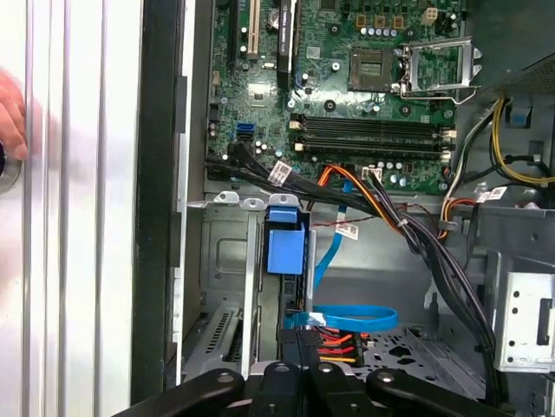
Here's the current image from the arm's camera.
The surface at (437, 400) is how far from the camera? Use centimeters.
The surface at (437, 400) appears at a camera distance of 10.0 cm.
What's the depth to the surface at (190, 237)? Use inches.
From where the picture was taken, the surface at (190, 237) is about 12.3 in away.
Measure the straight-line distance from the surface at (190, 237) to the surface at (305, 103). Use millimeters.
In the real scene, the surface at (190, 237) and the surface at (305, 103) are separated by 172 mm, point to point.
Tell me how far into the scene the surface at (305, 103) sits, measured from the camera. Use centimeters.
The camera sees the surface at (305, 103) at a depth of 34.3 cm.
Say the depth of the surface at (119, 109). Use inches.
Along the camera's viewing axis, the surface at (119, 109) is 14.3 in out.
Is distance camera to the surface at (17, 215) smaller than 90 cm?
yes
